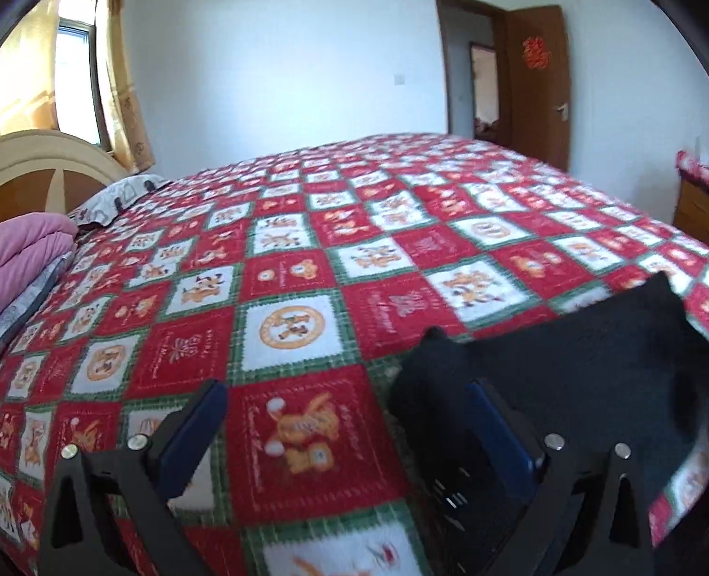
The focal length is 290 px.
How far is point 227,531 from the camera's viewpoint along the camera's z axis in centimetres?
9.5

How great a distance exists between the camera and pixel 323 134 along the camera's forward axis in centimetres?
203.6

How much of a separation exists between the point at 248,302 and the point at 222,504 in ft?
0.578

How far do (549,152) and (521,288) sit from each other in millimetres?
2659

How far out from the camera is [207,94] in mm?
1589

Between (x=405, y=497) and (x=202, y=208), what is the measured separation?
633mm

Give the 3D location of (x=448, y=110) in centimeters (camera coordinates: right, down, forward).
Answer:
(87.2, -162.3, 214.1)

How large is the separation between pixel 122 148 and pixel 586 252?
1.992 meters

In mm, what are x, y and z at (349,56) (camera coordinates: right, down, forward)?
(-20, -1843, 1714)

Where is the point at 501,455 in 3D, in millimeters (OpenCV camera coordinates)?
(45, 50, 67)

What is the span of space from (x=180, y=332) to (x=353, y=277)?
0.567 ft

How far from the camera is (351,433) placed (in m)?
0.146

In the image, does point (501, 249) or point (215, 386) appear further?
point (501, 249)

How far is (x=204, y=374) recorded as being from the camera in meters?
0.180

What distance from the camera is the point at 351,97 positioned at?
6.298 feet

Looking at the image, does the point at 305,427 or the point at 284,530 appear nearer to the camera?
the point at 284,530

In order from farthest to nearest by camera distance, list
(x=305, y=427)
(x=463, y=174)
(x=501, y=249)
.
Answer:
(x=463, y=174), (x=501, y=249), (x=305, y=427)

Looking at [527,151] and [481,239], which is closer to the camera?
[481,239]

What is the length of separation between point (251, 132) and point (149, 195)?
125.6 cm

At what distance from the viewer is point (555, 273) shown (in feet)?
0.799

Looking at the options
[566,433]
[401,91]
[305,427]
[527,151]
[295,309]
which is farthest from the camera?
[527,151]

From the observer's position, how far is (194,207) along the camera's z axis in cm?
57.4

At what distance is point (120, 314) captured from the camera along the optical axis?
251mm
